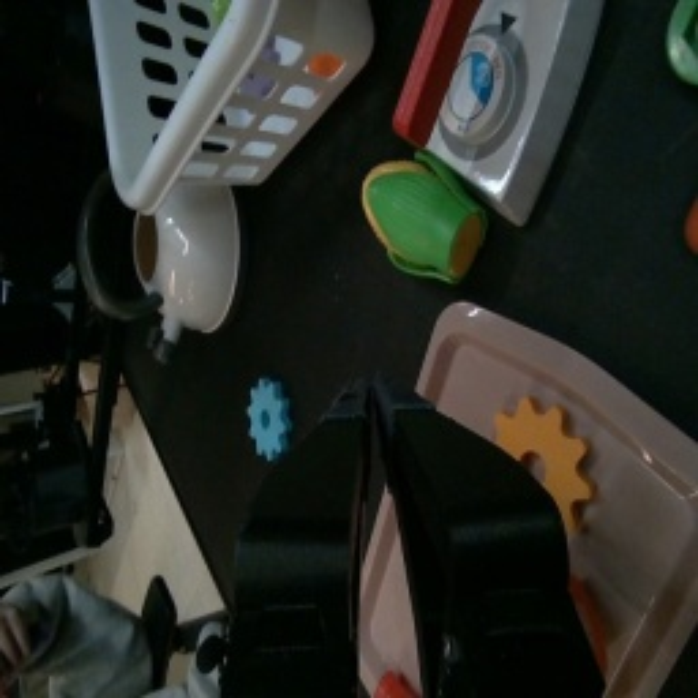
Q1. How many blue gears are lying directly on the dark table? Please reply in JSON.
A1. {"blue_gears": 1}

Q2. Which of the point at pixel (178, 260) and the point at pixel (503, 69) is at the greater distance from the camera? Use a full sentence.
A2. When the point at pixel (178, 260) and the point at pixel (503, 69) are compared by camera distance, the farther is the point at pixel (178, 260).

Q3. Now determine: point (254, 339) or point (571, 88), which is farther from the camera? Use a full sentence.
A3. In terms of distance to the camera, between point (254, 339) and point (571, 88) the larger belongs to point (254, 339).

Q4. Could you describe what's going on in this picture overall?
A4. A black gripper reaches over a dark tabletop scattered with colourful plastic objects, including toy corn, gears, a pale pinkish tray and a white basket. A glossy white rounded object and a grey and red item with a dial sit nearby. At the lower left, past the table's edge, part of a person in grey clothing can be seen.

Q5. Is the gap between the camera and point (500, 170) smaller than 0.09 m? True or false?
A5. False

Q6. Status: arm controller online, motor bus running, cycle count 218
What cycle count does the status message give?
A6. 218 cycles

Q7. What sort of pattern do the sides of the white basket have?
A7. Its sides have rows of rounded rectangular holes.

